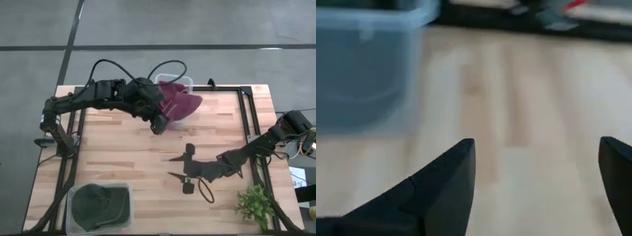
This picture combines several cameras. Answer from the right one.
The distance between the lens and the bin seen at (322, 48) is 24.4cm.
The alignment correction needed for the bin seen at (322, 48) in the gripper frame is 16.7cm to the left and 1.2cm up.
